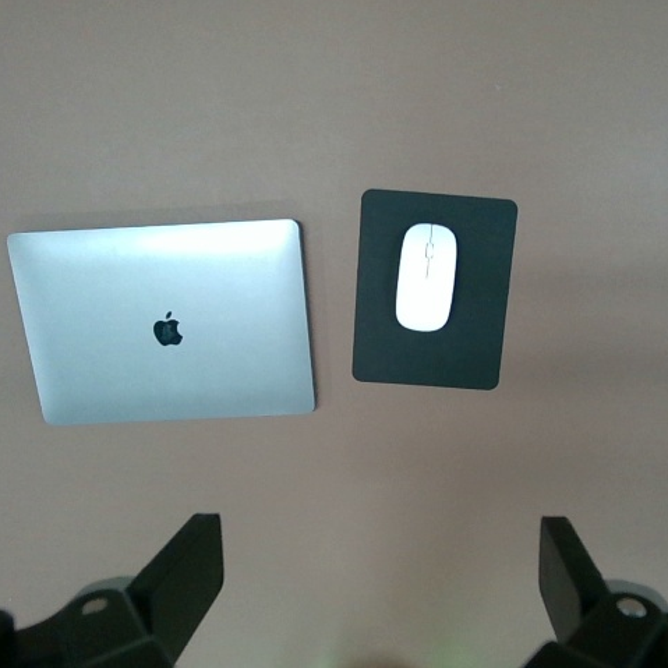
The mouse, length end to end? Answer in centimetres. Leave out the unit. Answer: 11.3
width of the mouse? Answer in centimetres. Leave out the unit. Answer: 5.8
